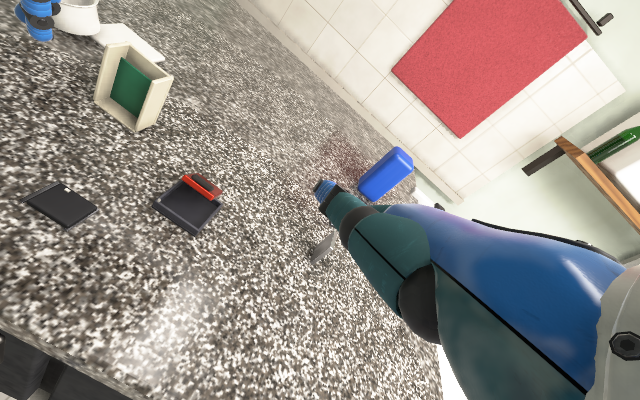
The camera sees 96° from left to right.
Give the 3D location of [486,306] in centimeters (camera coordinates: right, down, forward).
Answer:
(3.4, 2.2, 5.9)

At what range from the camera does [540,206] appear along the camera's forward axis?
1931 mm

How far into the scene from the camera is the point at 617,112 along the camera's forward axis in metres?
1.561

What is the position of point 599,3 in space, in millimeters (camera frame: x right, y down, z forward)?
(1312, -922, 1350)

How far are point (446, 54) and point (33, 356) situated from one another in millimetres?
1912

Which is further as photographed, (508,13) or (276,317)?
(508,13)

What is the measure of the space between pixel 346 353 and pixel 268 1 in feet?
5.837

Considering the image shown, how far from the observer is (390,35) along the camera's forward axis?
1565 mm

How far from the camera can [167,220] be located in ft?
1.650

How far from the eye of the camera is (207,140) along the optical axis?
69.3cm

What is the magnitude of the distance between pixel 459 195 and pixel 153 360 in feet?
6.563

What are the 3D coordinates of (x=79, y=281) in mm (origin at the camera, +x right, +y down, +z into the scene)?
(-313, 106, 374)

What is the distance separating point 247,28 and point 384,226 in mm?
1504

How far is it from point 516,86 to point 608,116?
55.3 cm

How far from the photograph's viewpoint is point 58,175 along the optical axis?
1.427 feet

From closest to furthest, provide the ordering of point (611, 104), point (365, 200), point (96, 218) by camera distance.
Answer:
1. point (96, 218)
2. point (365, 200)
3. point (611, 104)

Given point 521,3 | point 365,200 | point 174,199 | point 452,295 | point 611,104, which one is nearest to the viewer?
point 452,295

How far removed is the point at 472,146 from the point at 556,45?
0.606 metres

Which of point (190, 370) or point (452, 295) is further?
point (190, 370)

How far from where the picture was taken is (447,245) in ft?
0.264

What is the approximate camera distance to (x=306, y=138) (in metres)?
1.032

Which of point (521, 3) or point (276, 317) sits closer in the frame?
point (276, 317)

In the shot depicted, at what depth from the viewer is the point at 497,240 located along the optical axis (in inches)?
2.75
